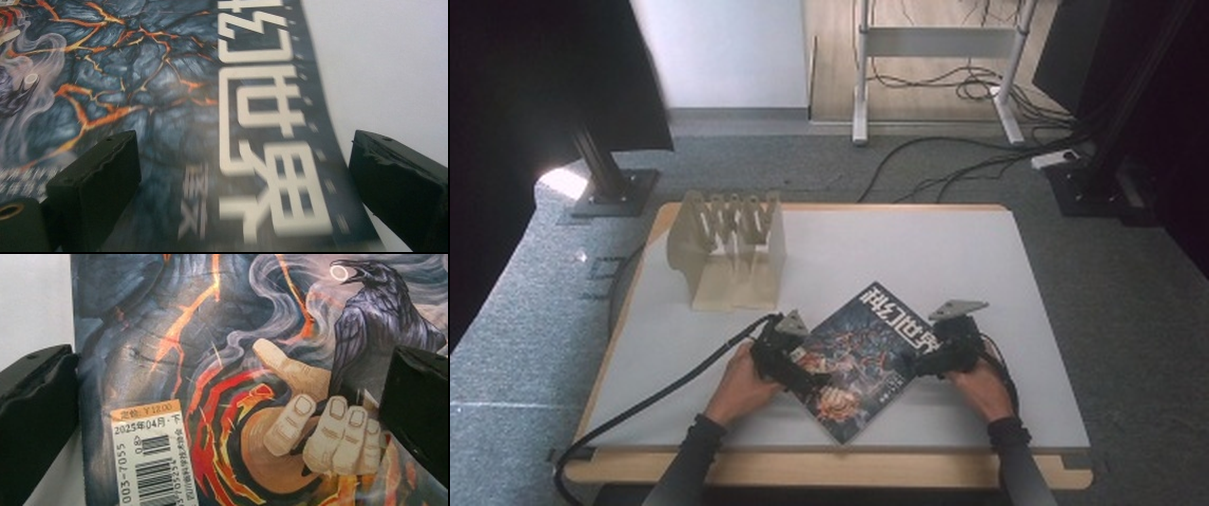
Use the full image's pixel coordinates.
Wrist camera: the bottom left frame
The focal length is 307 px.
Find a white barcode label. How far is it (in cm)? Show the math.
Position in the image: (151, 472)
Endpoints: (116, 474), (191, 463)
Size in the image = √((191 − 116)² + (474 − 463)²) = 76 px
True size ≈ 1.9 cm
Distance = focal length × true size / size in the image = 307 × 1.9 / 76 = 7.7 cm
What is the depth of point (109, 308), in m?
0.09
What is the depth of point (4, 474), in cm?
6.0
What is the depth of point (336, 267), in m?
0.11
